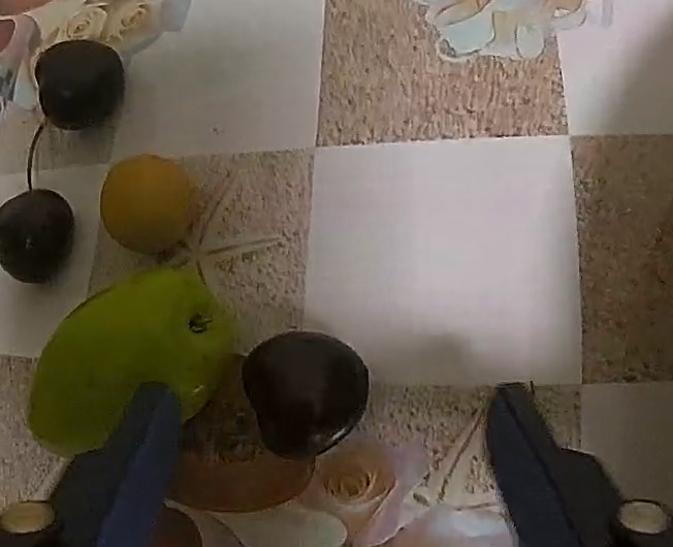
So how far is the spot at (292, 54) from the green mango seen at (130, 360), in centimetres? 9.9 centimetres
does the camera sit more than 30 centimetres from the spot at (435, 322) No
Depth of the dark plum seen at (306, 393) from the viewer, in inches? 5.1 inches
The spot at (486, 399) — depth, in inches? 5.4 inches
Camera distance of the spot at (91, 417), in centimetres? 13.2 centimetres
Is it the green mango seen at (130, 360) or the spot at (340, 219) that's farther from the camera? The spot at (340, 219)
